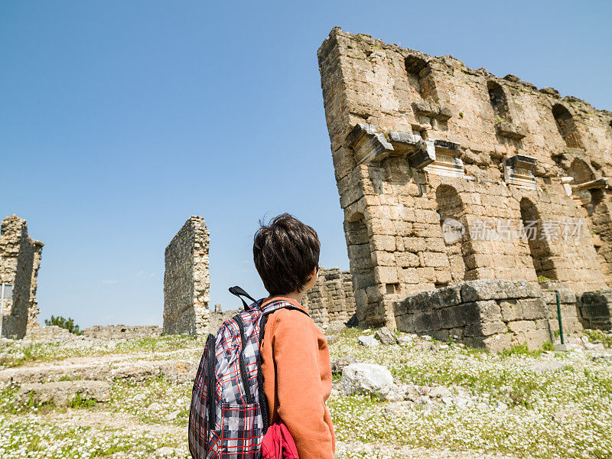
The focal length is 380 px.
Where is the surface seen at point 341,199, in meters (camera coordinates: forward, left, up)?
(9.74, -0.91, 0.77)

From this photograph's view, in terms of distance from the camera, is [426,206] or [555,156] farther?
[555,156]

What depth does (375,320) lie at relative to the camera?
28.1 feet

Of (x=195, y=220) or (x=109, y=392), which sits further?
(x=195, y=220)

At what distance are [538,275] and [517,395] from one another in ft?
27.7

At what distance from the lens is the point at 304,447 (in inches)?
52.0

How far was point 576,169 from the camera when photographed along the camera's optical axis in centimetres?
1423

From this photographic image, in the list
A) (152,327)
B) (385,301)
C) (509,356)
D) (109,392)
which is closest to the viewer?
(109,392)

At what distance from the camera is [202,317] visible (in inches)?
467

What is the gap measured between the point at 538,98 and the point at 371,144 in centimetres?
900

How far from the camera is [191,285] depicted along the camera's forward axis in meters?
12.3

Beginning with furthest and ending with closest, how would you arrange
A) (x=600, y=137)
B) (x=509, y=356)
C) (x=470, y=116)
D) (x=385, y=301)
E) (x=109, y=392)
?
(x=600, y=137) > (x=470, y=116) > (x=385, y=301) > (x=509, y=356) > (x=109, y=392)

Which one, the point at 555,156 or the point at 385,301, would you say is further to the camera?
the point at 555,156

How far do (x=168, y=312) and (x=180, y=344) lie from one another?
21.2 ft

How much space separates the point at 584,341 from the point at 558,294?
3.34 ft

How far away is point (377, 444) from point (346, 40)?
995 cm

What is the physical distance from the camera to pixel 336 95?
1016 centimetres

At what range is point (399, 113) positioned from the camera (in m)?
10.5

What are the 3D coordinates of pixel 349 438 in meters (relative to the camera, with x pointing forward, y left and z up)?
(3.56, -0.41, -1.95)

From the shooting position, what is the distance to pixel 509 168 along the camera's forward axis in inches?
459

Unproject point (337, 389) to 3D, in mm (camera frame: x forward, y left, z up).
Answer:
(4945, -410, -2060)

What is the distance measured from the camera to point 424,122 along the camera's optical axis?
10.9 m

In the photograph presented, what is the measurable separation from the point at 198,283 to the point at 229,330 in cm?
1108
